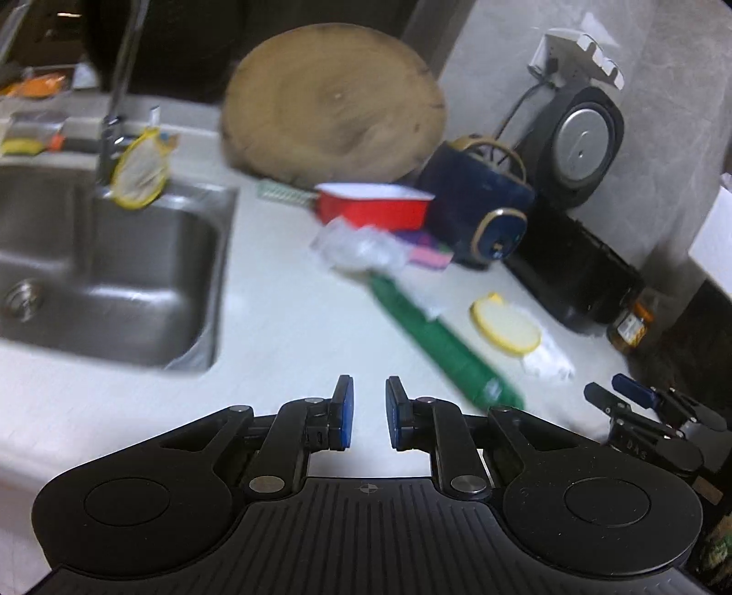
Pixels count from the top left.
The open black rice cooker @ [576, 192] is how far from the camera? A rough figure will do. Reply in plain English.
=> 73cm or so.
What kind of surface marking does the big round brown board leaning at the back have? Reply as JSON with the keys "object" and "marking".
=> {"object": "round brown board", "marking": "wood grain"}
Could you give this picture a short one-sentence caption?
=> A black robotic gripper faces a white kitchen counter scattered with household items.
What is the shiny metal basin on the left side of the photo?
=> A kitchen sink
